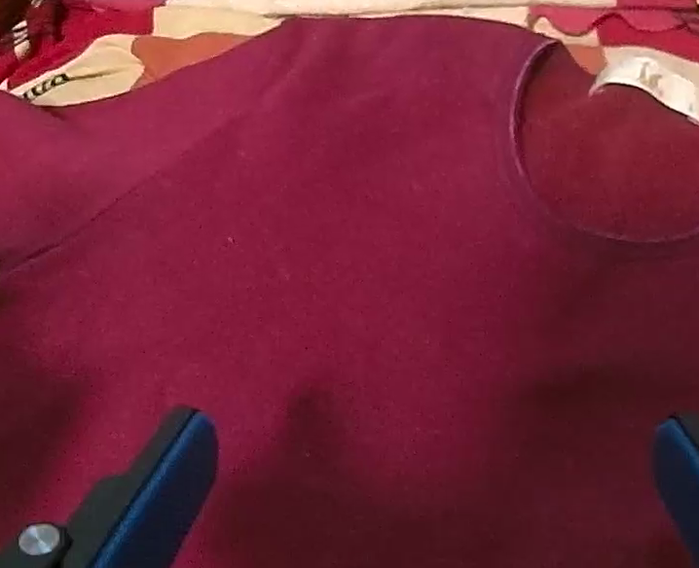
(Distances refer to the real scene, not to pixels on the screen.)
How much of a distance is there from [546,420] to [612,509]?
0.028 meters

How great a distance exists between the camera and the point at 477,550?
124 mm

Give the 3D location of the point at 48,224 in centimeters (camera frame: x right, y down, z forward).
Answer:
(-11.4, -2.1, 20.3)

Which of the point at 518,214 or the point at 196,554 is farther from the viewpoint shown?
the point at 518,214

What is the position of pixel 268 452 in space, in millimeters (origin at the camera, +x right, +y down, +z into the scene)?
(-21, 43, 148)

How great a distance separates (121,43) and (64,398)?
9.49 inches

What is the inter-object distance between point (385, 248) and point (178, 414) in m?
0.089

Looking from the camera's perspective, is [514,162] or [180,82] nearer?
[514,162]

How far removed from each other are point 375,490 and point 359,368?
0.034m

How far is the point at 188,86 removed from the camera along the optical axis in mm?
254

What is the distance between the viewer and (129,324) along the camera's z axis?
176 millimetres

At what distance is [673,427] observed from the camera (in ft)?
0.324

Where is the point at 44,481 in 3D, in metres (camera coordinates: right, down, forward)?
(-0.091, 0.058, 0.153)

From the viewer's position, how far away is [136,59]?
1.020 ft

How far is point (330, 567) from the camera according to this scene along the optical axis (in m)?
0.130

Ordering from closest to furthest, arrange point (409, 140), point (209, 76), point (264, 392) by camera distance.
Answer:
1. point (264, 392)
2. point (409, 140)
3. point (209, 76)

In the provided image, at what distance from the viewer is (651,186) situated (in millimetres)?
177

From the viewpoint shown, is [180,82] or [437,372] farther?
[180,82]

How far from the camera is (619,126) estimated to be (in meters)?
0.195

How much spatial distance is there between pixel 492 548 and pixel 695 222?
0.389 ft

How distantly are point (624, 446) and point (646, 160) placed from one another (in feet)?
0.346

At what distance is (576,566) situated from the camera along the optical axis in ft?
0.382

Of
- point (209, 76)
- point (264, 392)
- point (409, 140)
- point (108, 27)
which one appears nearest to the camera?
point (264, 392)
